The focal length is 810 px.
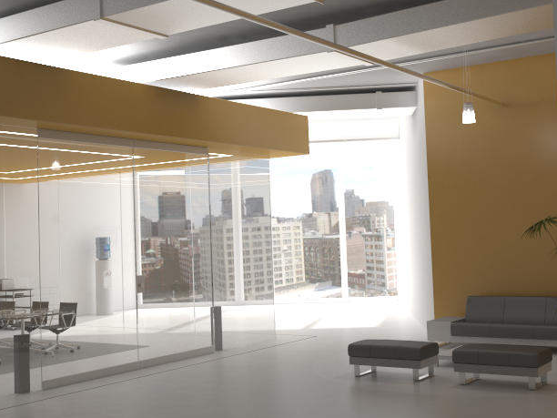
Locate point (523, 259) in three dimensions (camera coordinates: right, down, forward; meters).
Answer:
(3.86, 0.79, 12.74)

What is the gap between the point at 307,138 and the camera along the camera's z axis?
14.6 m

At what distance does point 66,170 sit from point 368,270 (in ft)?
40.8

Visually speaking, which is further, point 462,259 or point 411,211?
point 411,211

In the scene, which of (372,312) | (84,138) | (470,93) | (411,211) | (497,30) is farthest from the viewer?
(372,312)

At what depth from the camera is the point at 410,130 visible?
16238 millimetres

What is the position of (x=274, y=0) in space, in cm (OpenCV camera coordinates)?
(-4, -204, 785)

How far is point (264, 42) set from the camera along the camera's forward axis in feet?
33.5

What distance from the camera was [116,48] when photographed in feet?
36.7

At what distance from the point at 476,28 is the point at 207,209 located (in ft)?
18.2

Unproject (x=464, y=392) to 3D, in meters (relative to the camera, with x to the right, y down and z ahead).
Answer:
(2.07, 2.04, 9.06)

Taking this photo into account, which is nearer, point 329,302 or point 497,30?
point 497,30

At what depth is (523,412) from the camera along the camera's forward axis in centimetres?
794

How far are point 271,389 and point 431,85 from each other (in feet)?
21.0

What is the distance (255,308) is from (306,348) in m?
1.32

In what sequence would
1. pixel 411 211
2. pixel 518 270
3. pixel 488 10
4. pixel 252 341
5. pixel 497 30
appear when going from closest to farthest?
pixel 488 10, pixel 497 30, pixel 518 270, pixel 252 341, pixel 411 211

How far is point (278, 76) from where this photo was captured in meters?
11.2

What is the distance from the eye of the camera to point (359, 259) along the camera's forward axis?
21724 mm

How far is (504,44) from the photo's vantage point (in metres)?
11.8

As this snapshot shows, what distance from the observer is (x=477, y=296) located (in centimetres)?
1281

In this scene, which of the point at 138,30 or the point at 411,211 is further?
the point at 411,211

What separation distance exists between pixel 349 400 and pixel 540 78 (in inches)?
256

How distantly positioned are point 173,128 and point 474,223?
5165mm
